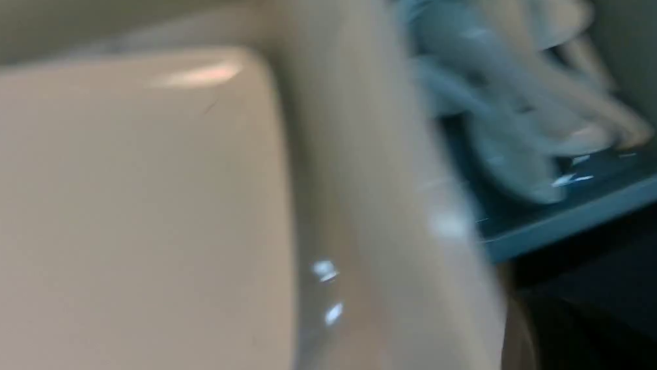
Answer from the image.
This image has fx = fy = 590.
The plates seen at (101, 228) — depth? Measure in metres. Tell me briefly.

Seen from the camera, the plates seen at (101, 228) lies at a depth of 0.383 metres.

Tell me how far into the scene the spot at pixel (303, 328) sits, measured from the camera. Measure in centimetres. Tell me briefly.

The camera sees the spot at pixel (303, 328) at a depth of 37.8 centimetres.

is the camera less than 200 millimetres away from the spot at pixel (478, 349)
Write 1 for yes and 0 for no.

0

